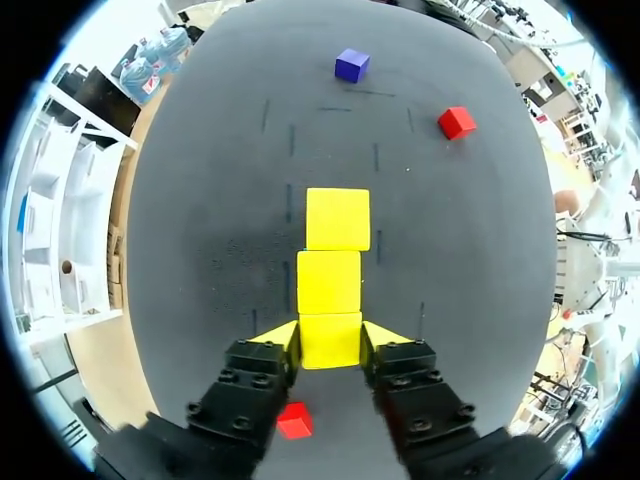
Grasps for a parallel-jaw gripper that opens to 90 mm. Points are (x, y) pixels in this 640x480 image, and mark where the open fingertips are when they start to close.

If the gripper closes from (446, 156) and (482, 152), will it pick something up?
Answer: No

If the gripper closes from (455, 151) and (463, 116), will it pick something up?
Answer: Yes

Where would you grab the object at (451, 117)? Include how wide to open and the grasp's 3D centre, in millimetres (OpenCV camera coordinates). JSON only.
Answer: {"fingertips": [[446, 104], [468, 153]], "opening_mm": 74, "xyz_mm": [160, -146, 197]}

